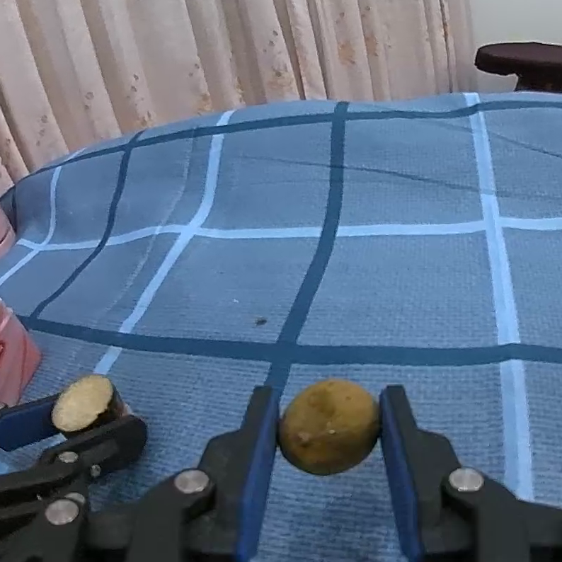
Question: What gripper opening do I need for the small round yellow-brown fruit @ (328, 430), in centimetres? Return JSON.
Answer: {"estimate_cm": 2.5}

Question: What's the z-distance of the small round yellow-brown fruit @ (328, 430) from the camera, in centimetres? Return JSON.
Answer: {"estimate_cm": 10.7}

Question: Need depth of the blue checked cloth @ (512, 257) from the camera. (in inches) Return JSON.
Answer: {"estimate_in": 8.8}

